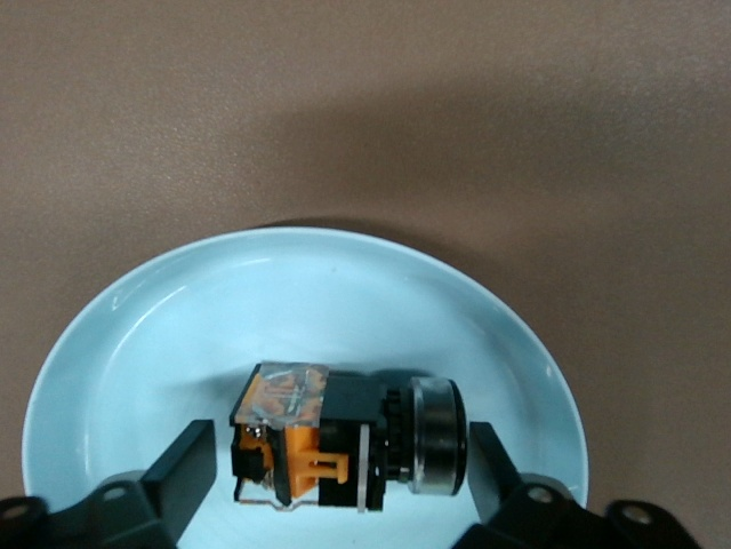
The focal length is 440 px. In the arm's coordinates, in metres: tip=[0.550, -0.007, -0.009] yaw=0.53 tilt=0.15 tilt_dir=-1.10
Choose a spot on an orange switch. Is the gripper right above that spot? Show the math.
Orange switch: at (344, 440)
Going straight down, the gripper lands at: (341, 447)
Gap right in the picture: about 0.005 m
Gap up in the picture: about 0.028 m
Picture right, in the arm's axes = (cos(yaw), sin(yaw)) = (cos(0.53), sin(0.53)) = (0.863, 0.506)
Picture up, in the arm's axes = (-sin(yaw), cos(yaw)) = (-0.506, 0.863)
Move = gap right * picture right + gap up * picture up = 0.005 * (0.863, 0.506) + 0.028 * (-0.506, 0.863) = (-0.010, 0.027) m
Goal = tip + move = (0.550, -0.007) + (-0.010, 0.027) = (0.540, 0.020) m
Distance to move = sqrt((-0.010)^2 + 0.027^2) = 0.029 m
Lined up (within 0.02 m)? 0.029 >= 0.02, so no
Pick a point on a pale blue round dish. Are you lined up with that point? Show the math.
Pale blue round dish: at (138, 343)
Going straight down, the gripper lands at: (341, 447)
Gap right in the picture: about -0.065 m
Gap up in the picture: about 0.046 m
Picture right, in the arm's axes = (cos(yaw), sin(yaw)) = (cos(0.53), sin(0.53)) = (0.863, 0.506)
Picture up, in the arm's axes = (-sin(yaw), cos(yaw)) = (-0.506, 0.863)
Move = gap right * picture right + gap up * picture up = -0.065 * (0.863, 0.506) + 0.046 * (-0.506, 0.863) = (-0.079, 0.007) m
Goal = tip + move = (0.550, -0.007) + (-0.079, 0.007) = (0.471, 0.000) m
Distance to move = sqrt((-0.079)^2 + 0.007^2) = 0.079 m
Lined up (within 0.02 m)? 0.079 >= 0.02, so no
